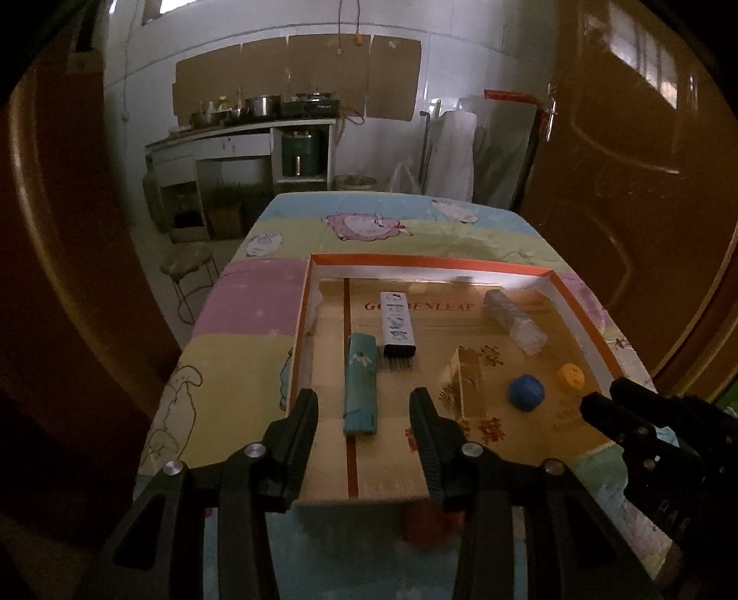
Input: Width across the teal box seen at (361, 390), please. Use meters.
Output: 0.022 m.
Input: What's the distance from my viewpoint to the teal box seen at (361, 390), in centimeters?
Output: 19.0 cm.
